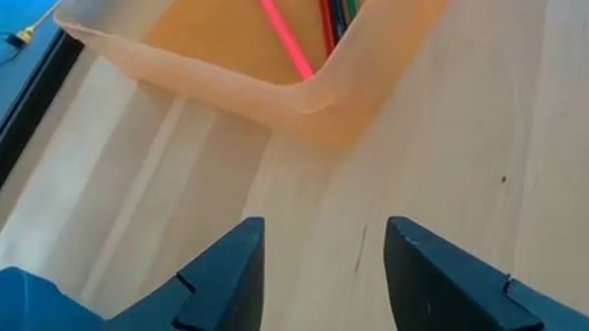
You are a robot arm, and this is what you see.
The up/down move of the end effector in its own frame that lines it up with the pink stick located at x=271, y=12 is 42 mm up.
In its own frame, the gripper should go toward the orange bin located at x=161, y=8 by 115 mm left and 44 mm up.
Looking down the gripper's axis, the fingertips are behind the orange bin located at x=161, y=8 by 335 mm.
Looking through the camera, the pink stick located at x=271, y=12 is about 343 mm away.
To center on the pink stick located at x=271, y=12, the arm must translate left.
